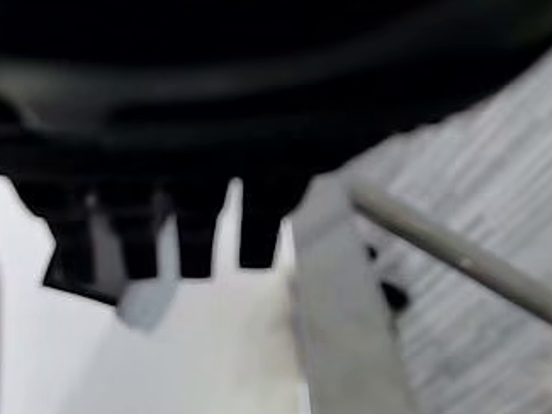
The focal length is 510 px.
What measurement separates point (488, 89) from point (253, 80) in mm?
30

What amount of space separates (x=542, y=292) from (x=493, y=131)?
55.4 centimetres

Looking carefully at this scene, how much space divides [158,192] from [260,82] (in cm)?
4.1

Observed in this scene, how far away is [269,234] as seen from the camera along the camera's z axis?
4.23 inches

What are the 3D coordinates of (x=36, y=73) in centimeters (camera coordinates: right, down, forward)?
(-2.6, -1.4, 5.3)

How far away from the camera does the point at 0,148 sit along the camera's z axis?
6.4 cm

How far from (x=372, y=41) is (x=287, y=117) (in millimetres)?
12

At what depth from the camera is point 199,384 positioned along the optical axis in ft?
0.640

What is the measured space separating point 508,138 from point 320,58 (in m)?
1.022

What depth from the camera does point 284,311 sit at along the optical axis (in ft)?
0.547

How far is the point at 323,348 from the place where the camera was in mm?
153

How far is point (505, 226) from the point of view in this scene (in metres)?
0.938

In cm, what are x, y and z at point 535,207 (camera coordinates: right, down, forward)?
(40.5, 0.9, 91.4)

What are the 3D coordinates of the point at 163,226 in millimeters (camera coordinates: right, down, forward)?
(-27, 4, 118)

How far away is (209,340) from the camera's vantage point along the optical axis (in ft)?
0.682

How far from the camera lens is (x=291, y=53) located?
0.058 m

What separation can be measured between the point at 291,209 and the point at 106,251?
5.3 centimetres

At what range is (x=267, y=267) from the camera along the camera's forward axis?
0.118 meters
